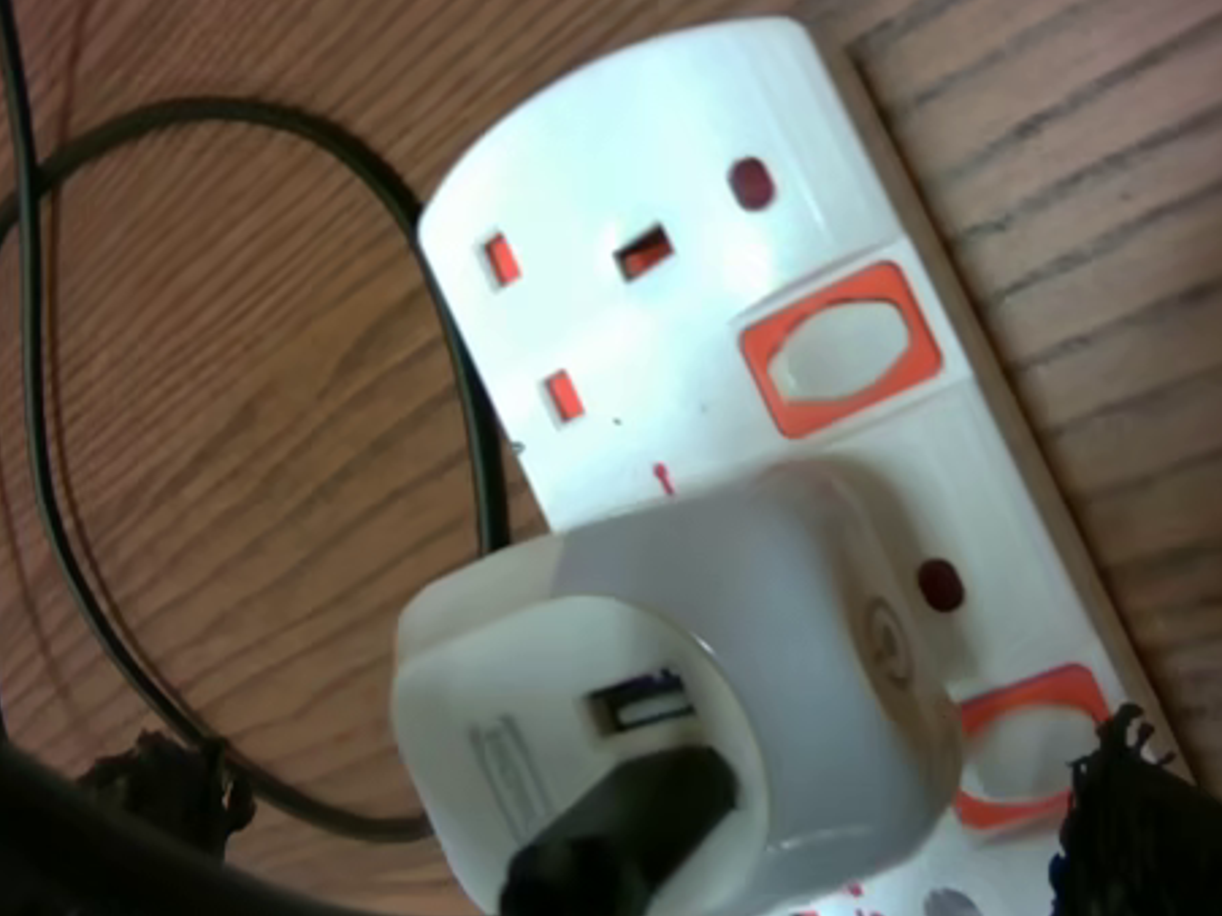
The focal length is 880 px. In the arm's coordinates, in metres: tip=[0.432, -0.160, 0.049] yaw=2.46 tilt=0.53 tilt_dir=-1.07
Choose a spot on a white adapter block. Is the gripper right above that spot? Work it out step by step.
White adapter block: pixel (713, 659)
Going straight down, the gripper lands at: (648, 790)
Gap right in the image ≈ 0.008 m
Gap up in the image ≈ 0.018 m
Image right, in the arm's axes = (cos(yaw), sin(yaw)) = (cos(2.46), sin(2.46)) = (-0.777, 0.630)
Image up, in the arm's axes = (-sin(yaw), cos(yaw)) = (-0.630, -0.777)
Move = gap right × image right + gap up × image up = 0.008 × (-0.777, 0.630) + 0.018 × (-0.630, -0.777) = (-0.018, -0.009) m
Target = tip + move = (0.432, -0.160) + (-0.018, -0.009) = (0.414, -0.169) m
Length of the move = √((-0.018)² + (-0.009)²) = 0.02012 m
Lined up (within 0.02 m)? 0.02012 ≥ 0.02, so no
